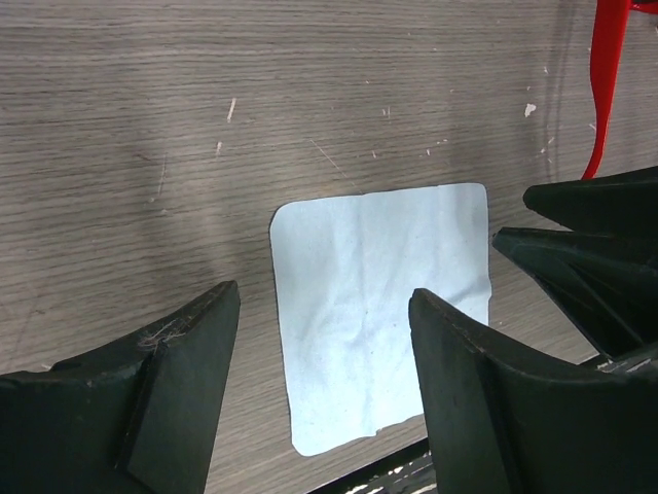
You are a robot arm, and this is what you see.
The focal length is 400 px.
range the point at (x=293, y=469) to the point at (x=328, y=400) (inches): 1.6
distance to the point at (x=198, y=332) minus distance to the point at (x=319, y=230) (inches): -3.7
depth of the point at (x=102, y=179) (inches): 6.1
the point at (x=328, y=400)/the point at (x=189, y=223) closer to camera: point at (x=189, y=223)
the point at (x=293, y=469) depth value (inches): 8.3
